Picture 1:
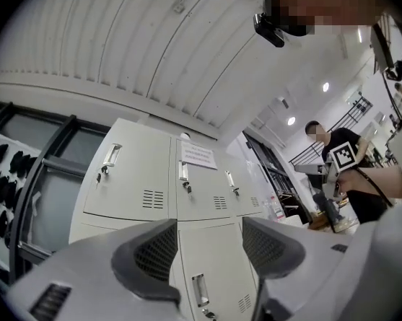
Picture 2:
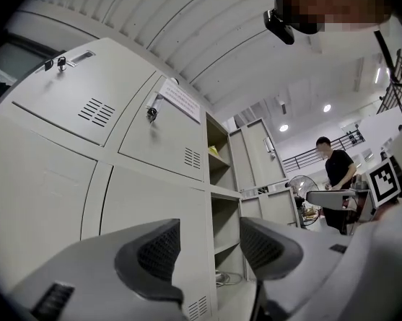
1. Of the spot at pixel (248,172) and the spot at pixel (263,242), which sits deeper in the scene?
The spot at pixel (248,172)
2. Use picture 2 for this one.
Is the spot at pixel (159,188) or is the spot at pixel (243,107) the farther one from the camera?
The spot at pixel (243,107)
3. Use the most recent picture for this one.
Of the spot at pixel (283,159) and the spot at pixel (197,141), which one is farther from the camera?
The spot at pixel (283,159)
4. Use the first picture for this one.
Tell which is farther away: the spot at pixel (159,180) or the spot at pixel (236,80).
The spot at pixel (236,80)
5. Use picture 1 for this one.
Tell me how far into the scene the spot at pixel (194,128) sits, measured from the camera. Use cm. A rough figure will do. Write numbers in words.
One hundred sixty centimetres
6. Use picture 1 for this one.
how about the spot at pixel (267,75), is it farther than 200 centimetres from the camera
No
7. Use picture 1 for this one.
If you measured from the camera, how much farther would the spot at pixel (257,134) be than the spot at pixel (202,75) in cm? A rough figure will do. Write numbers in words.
Three hundred thirty-two centimetres
